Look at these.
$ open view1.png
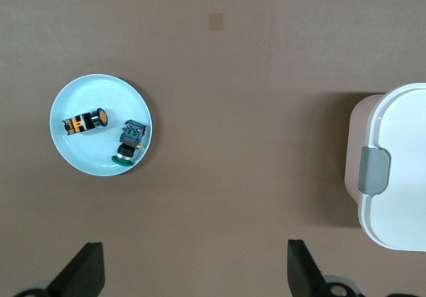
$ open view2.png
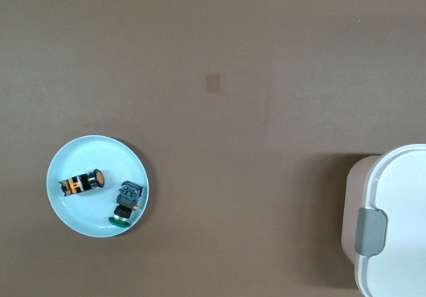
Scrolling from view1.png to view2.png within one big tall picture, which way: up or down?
up
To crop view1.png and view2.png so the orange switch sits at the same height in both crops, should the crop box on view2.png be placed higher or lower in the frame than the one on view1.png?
lower
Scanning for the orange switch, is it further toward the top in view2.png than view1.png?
no
